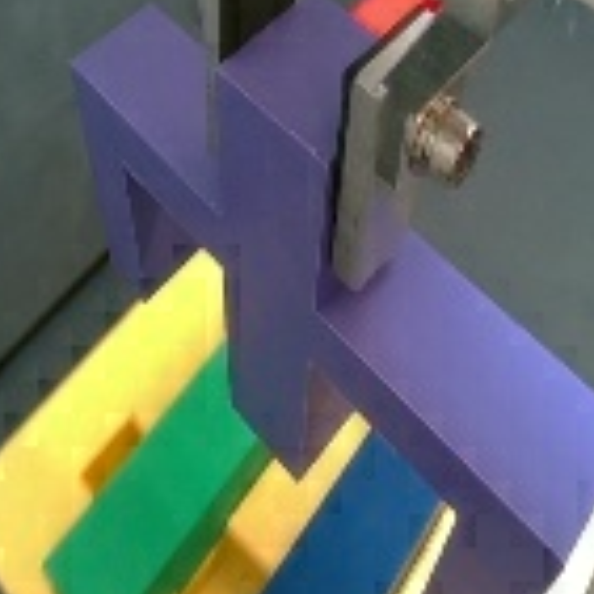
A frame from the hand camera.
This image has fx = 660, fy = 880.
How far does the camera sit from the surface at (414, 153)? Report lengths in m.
Its depth is about 0.112m.
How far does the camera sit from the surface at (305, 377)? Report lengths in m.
Its depth is about 0.167m.
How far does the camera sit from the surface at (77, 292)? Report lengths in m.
Its depth is about 0.411m.
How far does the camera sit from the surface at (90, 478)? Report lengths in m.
Its depth is about 0.302m.
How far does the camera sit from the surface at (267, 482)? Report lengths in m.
Its depth is about 0.295m.
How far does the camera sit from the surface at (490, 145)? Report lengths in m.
Its depth is about 0.490m.
